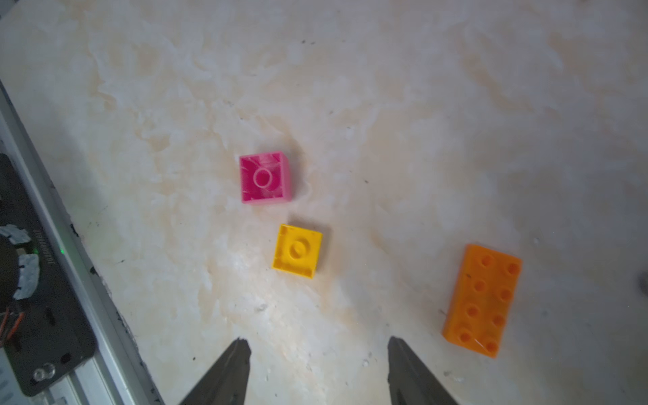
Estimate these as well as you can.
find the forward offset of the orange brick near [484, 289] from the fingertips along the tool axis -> 5.1cm.
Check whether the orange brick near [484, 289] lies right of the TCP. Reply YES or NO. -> YES.
